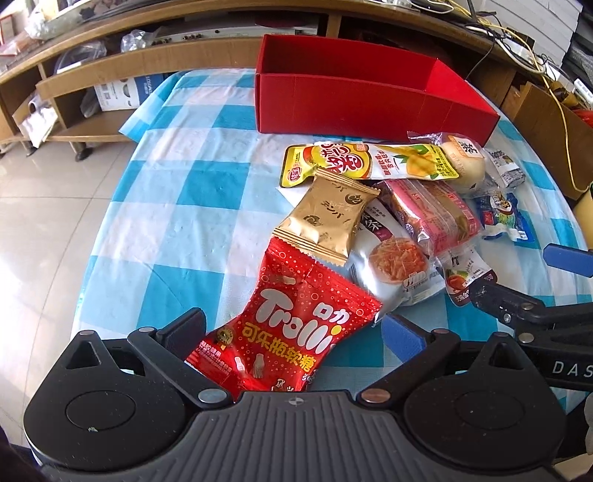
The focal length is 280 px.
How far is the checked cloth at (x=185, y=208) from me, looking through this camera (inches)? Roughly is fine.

8in

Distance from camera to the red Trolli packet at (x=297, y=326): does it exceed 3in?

yep

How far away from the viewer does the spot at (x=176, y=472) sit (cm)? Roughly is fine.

3cm

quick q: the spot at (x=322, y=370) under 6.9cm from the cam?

nope

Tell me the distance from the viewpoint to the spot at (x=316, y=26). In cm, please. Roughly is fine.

36cm

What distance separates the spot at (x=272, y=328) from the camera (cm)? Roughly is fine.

15cm

